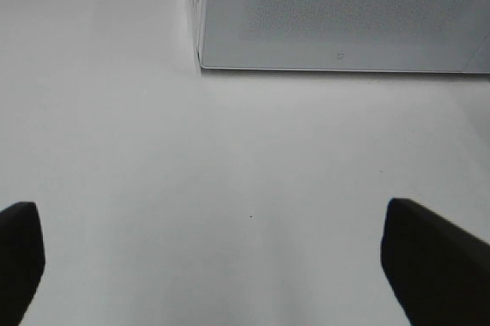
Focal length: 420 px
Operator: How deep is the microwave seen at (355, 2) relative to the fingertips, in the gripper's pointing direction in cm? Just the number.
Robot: 38.4
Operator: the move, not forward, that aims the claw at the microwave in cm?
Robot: right: 16.3; up: 2.7
